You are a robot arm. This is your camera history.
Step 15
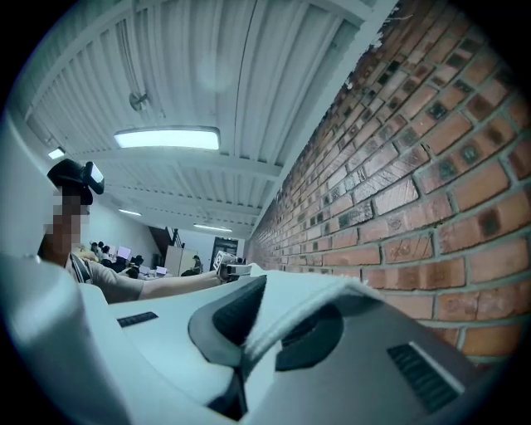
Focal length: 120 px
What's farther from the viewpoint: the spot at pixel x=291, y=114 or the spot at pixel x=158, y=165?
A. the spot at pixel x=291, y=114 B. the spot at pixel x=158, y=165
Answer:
B
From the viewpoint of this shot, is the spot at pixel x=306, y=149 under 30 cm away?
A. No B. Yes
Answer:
A
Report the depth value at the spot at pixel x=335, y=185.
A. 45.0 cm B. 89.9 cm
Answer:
A
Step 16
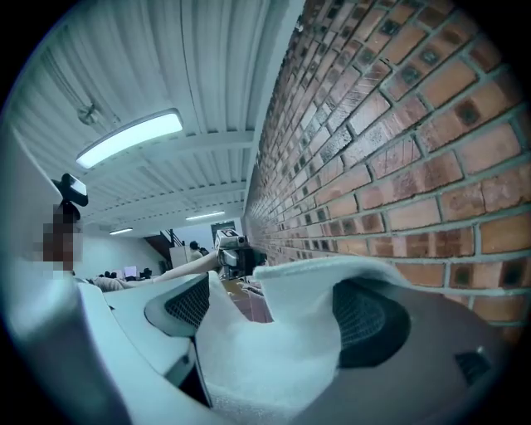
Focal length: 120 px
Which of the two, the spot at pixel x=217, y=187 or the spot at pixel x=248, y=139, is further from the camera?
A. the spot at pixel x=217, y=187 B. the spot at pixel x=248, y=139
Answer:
A
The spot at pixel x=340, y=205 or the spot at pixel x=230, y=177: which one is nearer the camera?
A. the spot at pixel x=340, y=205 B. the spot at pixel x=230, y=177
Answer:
A
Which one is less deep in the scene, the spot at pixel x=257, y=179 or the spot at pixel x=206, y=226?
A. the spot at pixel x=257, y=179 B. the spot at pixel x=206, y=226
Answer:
A
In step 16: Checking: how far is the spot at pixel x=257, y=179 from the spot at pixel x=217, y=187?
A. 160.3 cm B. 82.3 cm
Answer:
A
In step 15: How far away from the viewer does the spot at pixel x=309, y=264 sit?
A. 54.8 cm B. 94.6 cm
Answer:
A
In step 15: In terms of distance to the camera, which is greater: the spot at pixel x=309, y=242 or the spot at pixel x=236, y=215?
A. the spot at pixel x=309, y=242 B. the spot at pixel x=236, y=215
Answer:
B
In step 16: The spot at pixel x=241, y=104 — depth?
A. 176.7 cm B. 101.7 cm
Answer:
B
